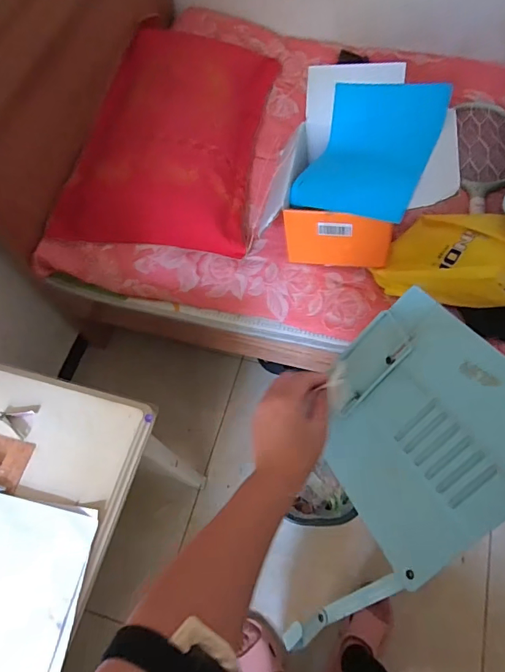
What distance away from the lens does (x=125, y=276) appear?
106.8 centimetres

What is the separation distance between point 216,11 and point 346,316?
3.668 feet

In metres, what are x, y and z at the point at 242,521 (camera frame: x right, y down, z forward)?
(-0.008, 0.149, 0.350)

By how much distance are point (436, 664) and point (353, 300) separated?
0.953 meters

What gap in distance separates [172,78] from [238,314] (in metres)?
0.671

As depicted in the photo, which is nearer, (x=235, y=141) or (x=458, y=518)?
(x=458, y=518)

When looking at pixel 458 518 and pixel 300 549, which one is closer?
pixel 458 518

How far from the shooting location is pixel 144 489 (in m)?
1.219

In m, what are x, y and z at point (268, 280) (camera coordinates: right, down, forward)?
(0.038, -0.133, 1.033)

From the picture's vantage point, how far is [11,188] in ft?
3.311

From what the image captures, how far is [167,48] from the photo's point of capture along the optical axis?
123.1 cm

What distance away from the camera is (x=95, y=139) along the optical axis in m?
1.087

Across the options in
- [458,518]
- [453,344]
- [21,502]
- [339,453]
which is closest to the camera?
[458,518]

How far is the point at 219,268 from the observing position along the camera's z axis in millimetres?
1076

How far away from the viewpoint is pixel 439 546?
384 mm

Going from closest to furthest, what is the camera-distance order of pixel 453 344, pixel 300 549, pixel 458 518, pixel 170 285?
1. pixel 458 518
2. pixel 453 344
3. pixel 170 285
4. pixel 300 549

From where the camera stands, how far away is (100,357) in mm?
1464

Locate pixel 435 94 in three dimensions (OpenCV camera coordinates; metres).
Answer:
(0.394, -0.521, 0.940)

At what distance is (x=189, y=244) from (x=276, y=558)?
0.865 metres

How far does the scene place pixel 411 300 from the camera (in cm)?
48.3

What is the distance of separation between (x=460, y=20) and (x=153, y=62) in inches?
37.97

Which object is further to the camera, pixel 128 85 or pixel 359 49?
pixel 359 49

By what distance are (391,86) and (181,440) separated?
110.2 cm
